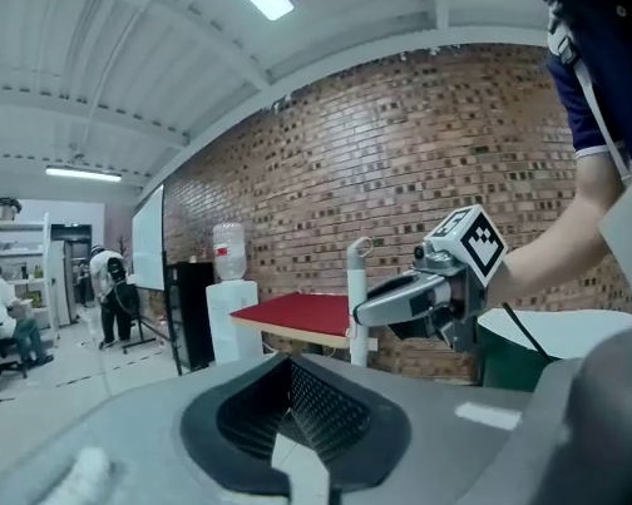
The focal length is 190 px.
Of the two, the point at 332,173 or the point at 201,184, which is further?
the point at 201,184

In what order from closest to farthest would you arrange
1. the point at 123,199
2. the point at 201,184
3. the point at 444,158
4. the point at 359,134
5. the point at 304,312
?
the point at 304,312 < the point at 444,158 < the point at 359,134 < the point at 201,184 < the point at 123,199

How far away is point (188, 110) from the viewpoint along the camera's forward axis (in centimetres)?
171.4

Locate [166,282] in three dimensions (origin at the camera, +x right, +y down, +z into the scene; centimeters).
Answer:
(-116.7, 23.0, 119.6)

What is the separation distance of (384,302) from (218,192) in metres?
2.045

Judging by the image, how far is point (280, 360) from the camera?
9.4 cm

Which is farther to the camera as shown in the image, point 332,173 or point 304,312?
point 332,173

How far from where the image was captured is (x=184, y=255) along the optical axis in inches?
82.07

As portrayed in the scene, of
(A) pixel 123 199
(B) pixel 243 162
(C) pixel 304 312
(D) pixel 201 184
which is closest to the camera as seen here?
(C) pixel 304 312

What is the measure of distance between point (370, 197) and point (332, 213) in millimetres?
269

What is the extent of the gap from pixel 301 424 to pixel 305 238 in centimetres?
132.4

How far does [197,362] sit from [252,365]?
1973mm

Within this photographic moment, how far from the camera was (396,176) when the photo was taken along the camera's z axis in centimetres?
112.8

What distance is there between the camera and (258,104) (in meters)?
1.553

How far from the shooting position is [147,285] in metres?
1.397

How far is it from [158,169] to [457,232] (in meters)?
4.054

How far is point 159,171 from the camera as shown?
8.195ft

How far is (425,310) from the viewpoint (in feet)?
0.616

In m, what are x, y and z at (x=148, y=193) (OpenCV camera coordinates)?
(-3.144, -1.200, 2.720)

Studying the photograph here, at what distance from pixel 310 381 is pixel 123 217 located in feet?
15.744

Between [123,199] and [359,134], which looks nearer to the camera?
[359,134]

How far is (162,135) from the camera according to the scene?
181.9 centimetres

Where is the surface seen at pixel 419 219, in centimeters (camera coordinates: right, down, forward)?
(61.6, -19.5, 108.5)
